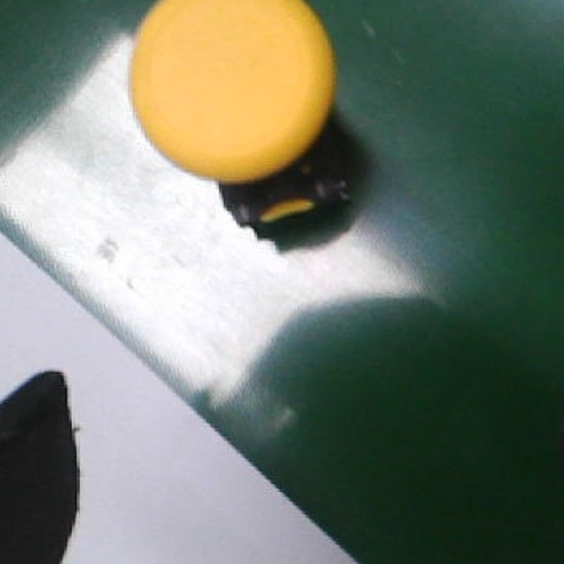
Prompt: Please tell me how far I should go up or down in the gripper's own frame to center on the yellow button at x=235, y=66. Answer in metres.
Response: Up by 0.044 m.

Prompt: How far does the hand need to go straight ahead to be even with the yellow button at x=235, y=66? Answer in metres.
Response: 0.048 m.

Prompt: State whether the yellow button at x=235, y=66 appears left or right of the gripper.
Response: Left.

